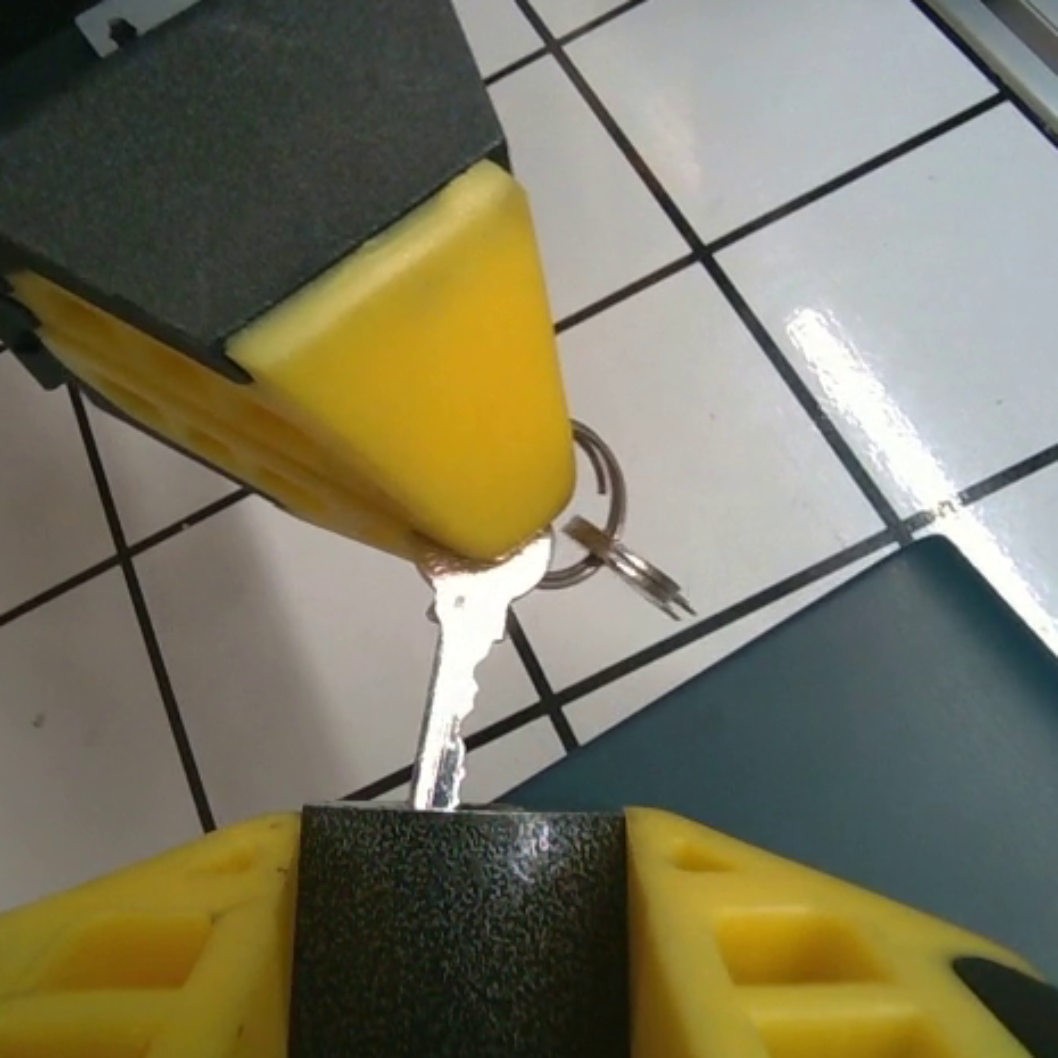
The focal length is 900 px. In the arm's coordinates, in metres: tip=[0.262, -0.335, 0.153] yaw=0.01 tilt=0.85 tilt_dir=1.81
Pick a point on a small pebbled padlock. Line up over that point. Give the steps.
Small pebbled padlock: pixel (453, 918)
Going straight down, the gripper lands at: (452, 863)
Error right in the image ≈ 0.003 m
Error up in the image ≈ -0.005 m
Image right, in the arm's axes = (cos(yaw), sin(yaw)) = (cos(0.01), sin(0.01)) = (1.000, 0.010)
Image up, in the arm's axes = (-sin(yaw), cos(yaw)) = (-0.010, 1.000)
Move = error right × image right + error up × image up = 0.003 × (1.000, 0.010) + (-0.005) × (-0.010, 1.000) = (0.003, -0.005) m
Target = tip + move = (0.262, -0.335) + (0.003, -0.005) = (0.265, -0.340) m
Length of the move = √(0.003² + (-0.005)²) = 0.006 m
Lined up before the move (within 0.02 m)? 0.006 < 0.02, so yes
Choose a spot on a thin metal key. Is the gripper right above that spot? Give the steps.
Thin metal key: pixel (451, 667)
Going straight down, the gripper lands at: (452, 863)
Error right in the image ≈ 0.000 m
Error up in the image ≈ 0.020 m
Image right, in the arm's axes = (cos(yaw), sin(yaw)) = (cos(0.01), sin(0.01)) = (1.000, 0.010)
Image up, in the arm's axes = (-sin(yaw), cos(yaw)) = (-0.010, 1.000)
Move = error right × image right + error up × image up = 0.000 × (1.000, 0.010) + 0.020 × (-0.010, 1.000) = (0.000, 0.020) m
Target = tip + move = (0.262, -0.335) + (0.000, 0.020) = (0.262, -0.315) m
Length of the move = √(0.000² + 0.020²) = 0.02000 m
Lined up (within 0.02 m)? 0.02000 ≥ 0.02, so no
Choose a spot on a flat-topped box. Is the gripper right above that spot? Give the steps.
Flat-topped box: pixel (899, 761)
Going straight down, the gripper lands at: (452, 863)
Error right in the image ≈ 0.072 m
Error up in the image ≈ 0.023 m
Image right, in the arm's axes = (cos(yaw), sin(yaw)) = (cos(0.01), sin(0.01)) = (1.000, 0.010)
Image up, in the arm's axes = (-sin(yaw), cos(yaw)) = (-0.010, 1.000)
Move = error right × image right + error up × image up = 0.072 × (1.000, 0.010) + 0.023 × (-0.010, 1.000) = (0.072, 0.024) m
Target = tip + move = (0.262, -0.335) + (0.072, 0.024) = (0.334, -0.311) m
Length of the move = √(0.072² + 0.024²) = 0.076 m
Lined up (within 0.02 m)? 0.076 ≥ 0.02, so no
